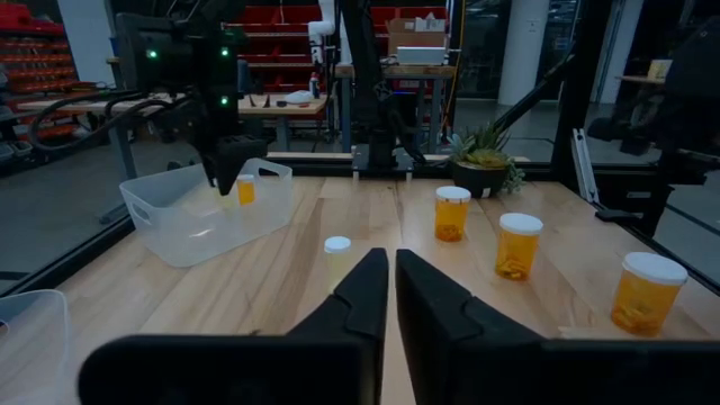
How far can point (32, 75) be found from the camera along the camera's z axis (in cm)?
410.9

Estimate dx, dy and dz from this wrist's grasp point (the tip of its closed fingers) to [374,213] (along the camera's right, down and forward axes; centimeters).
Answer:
(0.8, -0.6, 48.0)

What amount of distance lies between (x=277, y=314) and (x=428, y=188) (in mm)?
421

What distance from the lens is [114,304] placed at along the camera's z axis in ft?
1.225

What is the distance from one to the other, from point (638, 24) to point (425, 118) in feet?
12.207

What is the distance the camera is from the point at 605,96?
17.209 feet

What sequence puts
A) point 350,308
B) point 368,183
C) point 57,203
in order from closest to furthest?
1. point 350,308
2. point 368,183
3. point 57,203

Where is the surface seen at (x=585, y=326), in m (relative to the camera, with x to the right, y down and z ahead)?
(0.214, 0.117, 0.347)

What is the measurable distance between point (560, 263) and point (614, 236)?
0.446 ft

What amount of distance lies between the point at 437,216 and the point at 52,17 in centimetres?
603.6

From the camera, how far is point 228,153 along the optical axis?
0.423 meters

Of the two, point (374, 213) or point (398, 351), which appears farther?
point (374, 213)

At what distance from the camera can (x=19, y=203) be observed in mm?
2978

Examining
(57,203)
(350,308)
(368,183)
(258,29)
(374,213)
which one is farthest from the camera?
(258,29)

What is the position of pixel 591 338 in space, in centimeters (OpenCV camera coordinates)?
(21.2, 12.4, 33.5)

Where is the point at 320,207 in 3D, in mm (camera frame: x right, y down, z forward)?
(-72, 4, 613)

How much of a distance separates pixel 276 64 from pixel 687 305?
16.666 ft

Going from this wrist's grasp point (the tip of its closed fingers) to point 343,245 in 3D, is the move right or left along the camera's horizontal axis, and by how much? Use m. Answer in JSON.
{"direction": "left", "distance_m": 0.029}

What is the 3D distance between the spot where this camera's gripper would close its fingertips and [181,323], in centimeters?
31.2

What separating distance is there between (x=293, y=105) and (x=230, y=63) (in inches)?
77.26

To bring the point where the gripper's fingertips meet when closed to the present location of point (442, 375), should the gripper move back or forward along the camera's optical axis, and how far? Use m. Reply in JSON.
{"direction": "back", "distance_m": 0.044}

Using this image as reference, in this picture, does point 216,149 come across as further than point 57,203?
No

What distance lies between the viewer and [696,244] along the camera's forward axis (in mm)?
2326

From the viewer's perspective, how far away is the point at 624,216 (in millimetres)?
563

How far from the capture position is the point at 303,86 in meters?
4.816

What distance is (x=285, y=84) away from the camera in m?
4.858
